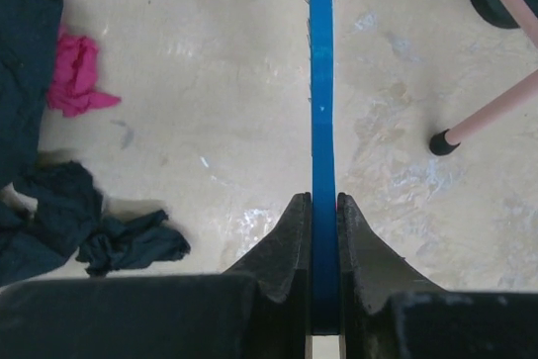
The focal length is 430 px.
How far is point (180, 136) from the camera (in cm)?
29.7
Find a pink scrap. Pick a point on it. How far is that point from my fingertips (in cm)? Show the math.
Where the fingertips would meet: pixel (323, 227), depth ≈ 14.8 cm
Pink scrap: pixel (78, 71), depth ≈ 25.5 cm
Forward = object depth - fingertip depth = 25.5 - 14.8 = 10.7 cm
Right of the fingertips ≈ -14.8 cm
Down from the fingertips ≈ -7.4 cm
Distance = sqrt(forward^2 + right^2 + down^2) = sqrt(10.7^2 + (-14.8)^2 + (-7.4)^2) = 19.7 cm
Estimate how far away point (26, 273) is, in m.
0.268
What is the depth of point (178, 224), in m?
0.310
